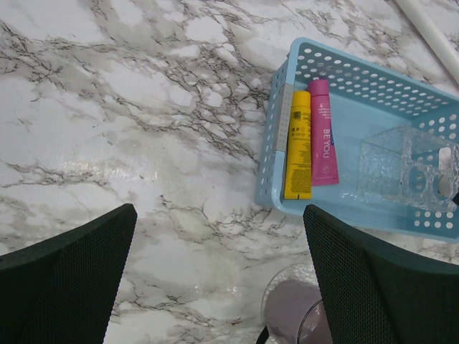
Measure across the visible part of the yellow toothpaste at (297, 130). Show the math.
Actual size: about 14.9 cm
Endpoints: (297, 91), (297, 198)
Size in the image = 198 - 91 = 107 px
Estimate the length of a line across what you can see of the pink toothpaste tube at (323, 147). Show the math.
Actual size: about 15.0 cm
Endpoints: (321, 79), (325, 185)
Size in the image = sqrt((325 - 321)^2 + (185 - 79)^2) = 106 px
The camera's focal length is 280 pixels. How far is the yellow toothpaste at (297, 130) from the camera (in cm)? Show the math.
Depth = focal length * actual size / size in the image = 280 * 14.9 / 107 = 39.0 cm
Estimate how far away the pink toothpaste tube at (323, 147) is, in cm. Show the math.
Depth = focal length * actual size / size in the image = 280 * 15.0 / 106 = 39.6 cm
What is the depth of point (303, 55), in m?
0.358
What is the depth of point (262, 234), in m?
0.379
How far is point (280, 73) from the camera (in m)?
0.359
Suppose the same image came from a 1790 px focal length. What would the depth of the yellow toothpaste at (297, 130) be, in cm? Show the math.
Depth = focal length * actual size / size in the image = 1790 * 14.9 / 107 = 249.3 cm
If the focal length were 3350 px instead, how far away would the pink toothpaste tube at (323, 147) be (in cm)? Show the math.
Depth = focal length * actual size / size in the image = 3350 * 15.0 / 106 = 474.1 cm
